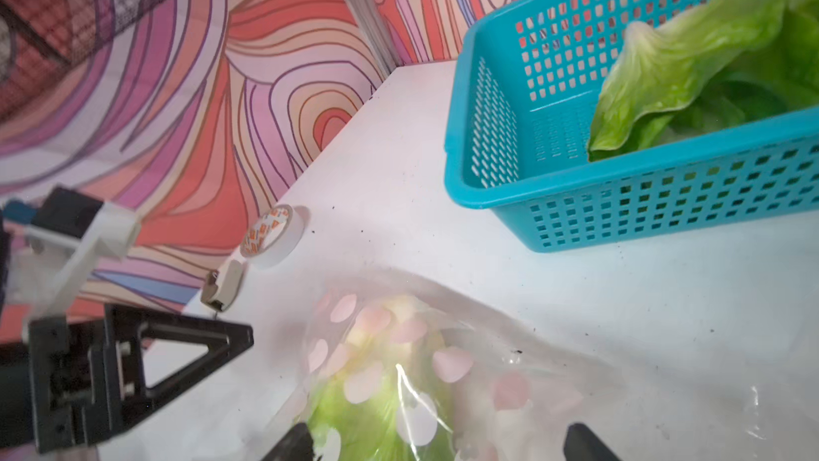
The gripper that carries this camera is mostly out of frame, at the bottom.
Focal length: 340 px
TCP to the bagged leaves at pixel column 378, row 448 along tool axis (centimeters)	4.9
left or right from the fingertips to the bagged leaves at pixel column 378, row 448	left
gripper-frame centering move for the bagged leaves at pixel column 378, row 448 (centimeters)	3.1 to the left and 7.4 down
